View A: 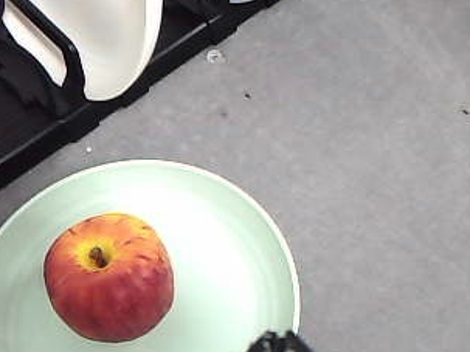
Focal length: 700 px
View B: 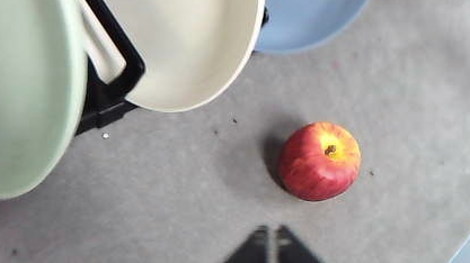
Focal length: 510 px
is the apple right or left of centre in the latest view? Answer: right
